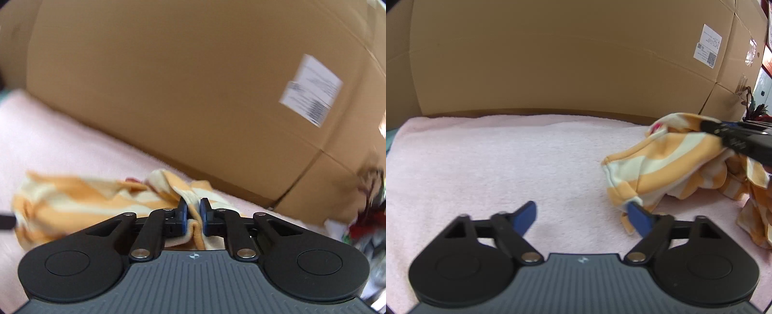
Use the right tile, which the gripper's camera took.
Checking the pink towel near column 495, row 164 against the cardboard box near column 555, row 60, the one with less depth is the pink towel.
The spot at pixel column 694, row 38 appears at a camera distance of 25 cm.
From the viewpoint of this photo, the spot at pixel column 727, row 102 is 40 cm away.
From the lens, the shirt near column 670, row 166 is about 15 cm away.
